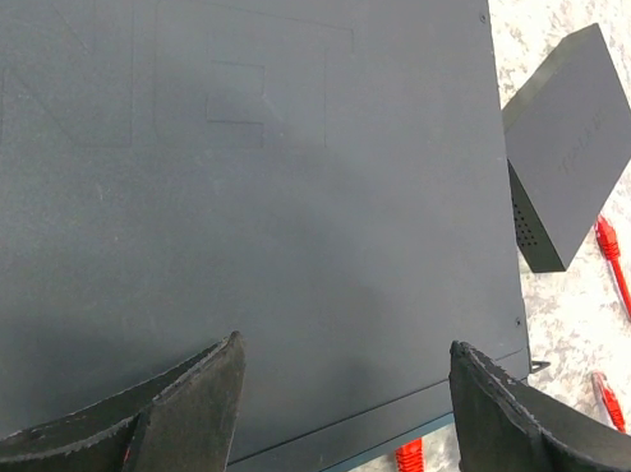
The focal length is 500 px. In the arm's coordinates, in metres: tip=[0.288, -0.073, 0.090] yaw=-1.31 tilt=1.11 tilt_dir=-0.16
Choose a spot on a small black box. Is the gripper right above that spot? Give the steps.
Small black box: at (574, 137)
Going straight down, the gripper lands at: (285, 345)
Error right in the image ≈ 0.219 m
Error up in the image ≈ 0.136 m
Image right, in the arm's axes = (cos(yaw), sin(yaw)) = (cos(-1.31), sin(-1.31)) = (0.258, -0.966)
Image up, in the arm's axes = (-sin(yaw), cos(yaw)) = (0.966, 0.258)
Move = error right * image right + error up * image up = 0.219 * (0.258, -0.966) + 0.136 * (0.966, 0.258) = (0.188, -0.176) m
Target = tip + move = (0.288, -0.073) + (0.188, -0.176) = (0.476, -0.249) m
Distance to move = sqrt(0.188^2 + (-0.176)^2) = 0.258 m
Lined up (within 0.02 m)? 0.258 >= 0.02, so no
